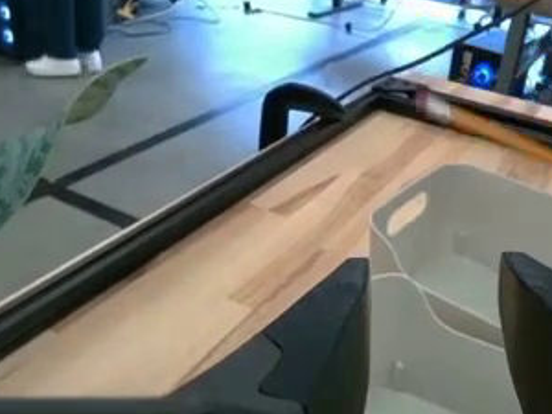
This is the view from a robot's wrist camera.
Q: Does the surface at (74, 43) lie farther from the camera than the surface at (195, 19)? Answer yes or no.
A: no
